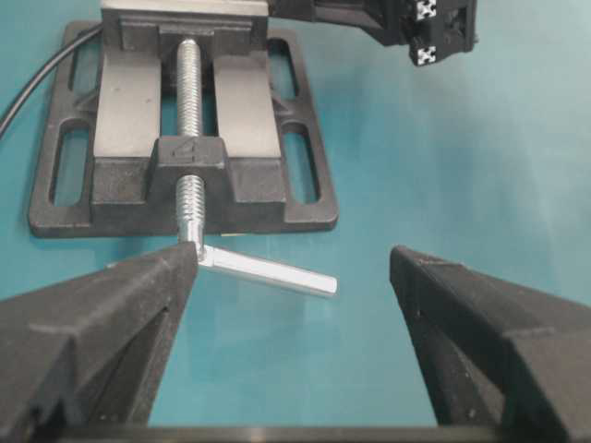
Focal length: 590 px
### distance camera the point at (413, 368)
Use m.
roughly 0.284 m

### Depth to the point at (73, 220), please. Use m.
roughly 0.304 m

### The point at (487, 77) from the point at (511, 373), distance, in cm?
roughly 40.0 cm

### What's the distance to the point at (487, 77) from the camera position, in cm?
roughly 45.3 cm

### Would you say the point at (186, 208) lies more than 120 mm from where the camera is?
yes

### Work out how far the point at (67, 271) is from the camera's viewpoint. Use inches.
roughly 11.6 in

